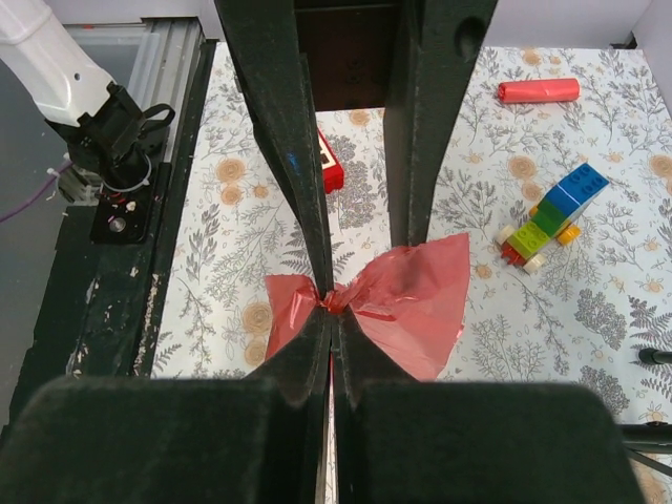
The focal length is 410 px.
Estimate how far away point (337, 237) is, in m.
0.52
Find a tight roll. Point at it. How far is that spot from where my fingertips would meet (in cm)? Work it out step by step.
Where the fingertips would meet: pixel (332, 309), depth ≈ 14.9 cm
Tight roll: pixel (551, 89), depth ≈ 60.8 cm
Ahead = object depth − fingertip depth = 60.8 − 14.9 = 45.9 cm
Right of the fingertips ≈ 32.2 cm
Down from the fingertips ≈ -26.8 cm
Straight-line distance = √(ahead² + right² + down²) = √(45.9² + 32.2² + (-26.8)²) = 62.1 cm
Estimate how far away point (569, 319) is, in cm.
48.2
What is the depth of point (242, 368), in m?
0.46
